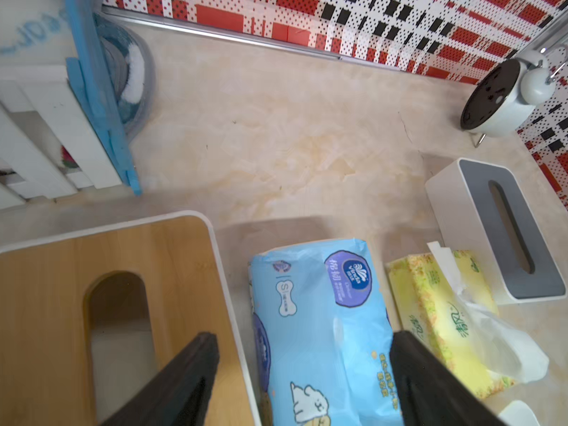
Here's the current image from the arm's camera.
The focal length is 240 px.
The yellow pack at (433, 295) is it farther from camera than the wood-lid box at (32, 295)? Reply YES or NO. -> YES.
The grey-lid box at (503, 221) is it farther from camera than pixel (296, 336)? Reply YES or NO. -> YES.
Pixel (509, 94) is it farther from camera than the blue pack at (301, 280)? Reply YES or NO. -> YES.
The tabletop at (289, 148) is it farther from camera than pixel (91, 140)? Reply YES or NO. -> YES.
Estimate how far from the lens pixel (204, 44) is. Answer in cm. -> 32.5 cm.
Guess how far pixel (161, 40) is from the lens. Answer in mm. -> 305 mm.
